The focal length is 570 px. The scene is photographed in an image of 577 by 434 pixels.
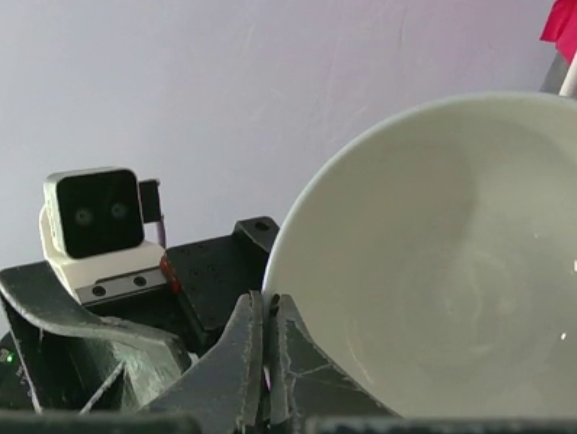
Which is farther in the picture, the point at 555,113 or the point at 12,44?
the point at 12,44

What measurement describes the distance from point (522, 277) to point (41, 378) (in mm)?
168

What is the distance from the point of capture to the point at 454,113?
14.7cm

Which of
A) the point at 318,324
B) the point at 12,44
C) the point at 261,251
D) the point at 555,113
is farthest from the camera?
the point at 12,44

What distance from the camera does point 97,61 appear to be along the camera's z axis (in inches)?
25.67

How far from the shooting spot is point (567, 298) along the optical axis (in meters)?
0.164

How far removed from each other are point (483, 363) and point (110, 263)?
175 mm

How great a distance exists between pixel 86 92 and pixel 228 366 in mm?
630

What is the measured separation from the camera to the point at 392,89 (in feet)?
2.180

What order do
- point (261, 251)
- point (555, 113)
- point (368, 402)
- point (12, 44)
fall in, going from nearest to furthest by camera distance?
point (368, 402) → point (555, 113) → point (261, 251) → point (12, 44)

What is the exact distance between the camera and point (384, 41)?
65.5 cm

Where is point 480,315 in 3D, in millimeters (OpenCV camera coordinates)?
(59, 30, 173)

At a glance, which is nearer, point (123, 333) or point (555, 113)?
point (555, 113)

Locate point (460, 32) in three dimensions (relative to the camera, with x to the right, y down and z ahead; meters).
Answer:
(0.194, -0.207, 0.653)

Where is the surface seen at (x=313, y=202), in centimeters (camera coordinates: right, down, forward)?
(0.7, -0.4, 15.2)

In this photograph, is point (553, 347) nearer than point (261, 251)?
Yes

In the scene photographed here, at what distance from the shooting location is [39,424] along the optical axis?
0.033m

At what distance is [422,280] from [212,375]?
0.099m

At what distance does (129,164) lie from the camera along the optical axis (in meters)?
0.675

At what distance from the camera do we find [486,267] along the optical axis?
0.171 m

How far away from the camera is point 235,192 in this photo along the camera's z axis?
684 mm

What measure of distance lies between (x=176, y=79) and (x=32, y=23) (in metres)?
0.170

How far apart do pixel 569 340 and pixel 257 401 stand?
12.1 centimetres
